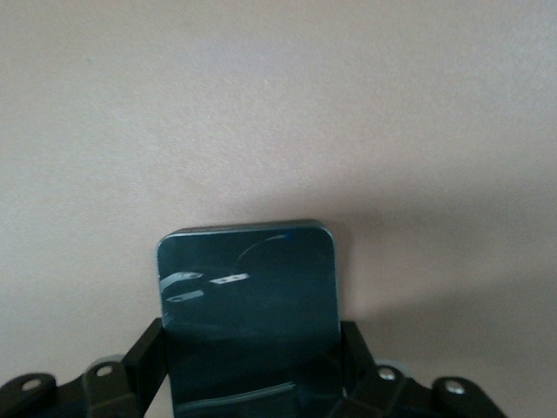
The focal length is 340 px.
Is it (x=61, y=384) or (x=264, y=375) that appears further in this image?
(x=61, y=384)

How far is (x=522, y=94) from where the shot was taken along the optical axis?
0.453 ft

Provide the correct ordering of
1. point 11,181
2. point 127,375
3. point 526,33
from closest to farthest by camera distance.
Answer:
point 127,375 → point 526,33 → point 11,181

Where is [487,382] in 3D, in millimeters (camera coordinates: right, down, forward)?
(91, 76, 147)

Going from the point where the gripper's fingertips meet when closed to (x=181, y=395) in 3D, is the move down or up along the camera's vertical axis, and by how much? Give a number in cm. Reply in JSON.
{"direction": "down", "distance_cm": 1.8}

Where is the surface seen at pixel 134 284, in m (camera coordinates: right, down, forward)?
(-0.070, 0.035, 0.160)

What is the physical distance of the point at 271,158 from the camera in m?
0.15

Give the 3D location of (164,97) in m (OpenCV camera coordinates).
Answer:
(-0.053, -0.052, 0.153)

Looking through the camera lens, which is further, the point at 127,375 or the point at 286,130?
the point at 286,130

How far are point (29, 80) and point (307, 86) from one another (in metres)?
0.13

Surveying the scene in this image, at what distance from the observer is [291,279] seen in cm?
13.4

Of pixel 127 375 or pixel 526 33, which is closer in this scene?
pixel 127 375

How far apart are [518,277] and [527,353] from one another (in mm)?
34

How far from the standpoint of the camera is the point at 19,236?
164mm

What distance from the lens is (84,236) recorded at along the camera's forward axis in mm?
161

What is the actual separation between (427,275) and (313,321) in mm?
55

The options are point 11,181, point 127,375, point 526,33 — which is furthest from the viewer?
point 11,181

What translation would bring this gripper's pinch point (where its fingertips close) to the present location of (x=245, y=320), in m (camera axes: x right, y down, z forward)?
(-0.003, -0.015, -0.027)

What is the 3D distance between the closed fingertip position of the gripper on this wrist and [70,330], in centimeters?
9.3

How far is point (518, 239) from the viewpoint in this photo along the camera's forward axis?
14.2 cm

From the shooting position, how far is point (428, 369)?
14.9 cm

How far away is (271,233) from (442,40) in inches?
4.25

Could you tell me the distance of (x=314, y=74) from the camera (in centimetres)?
14.6

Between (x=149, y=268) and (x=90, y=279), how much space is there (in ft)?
0.10

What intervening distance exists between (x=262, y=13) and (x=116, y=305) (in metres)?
0.15

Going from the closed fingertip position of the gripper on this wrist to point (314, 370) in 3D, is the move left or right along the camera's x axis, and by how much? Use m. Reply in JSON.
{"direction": "right", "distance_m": 0.025}

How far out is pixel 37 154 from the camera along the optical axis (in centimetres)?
16.1
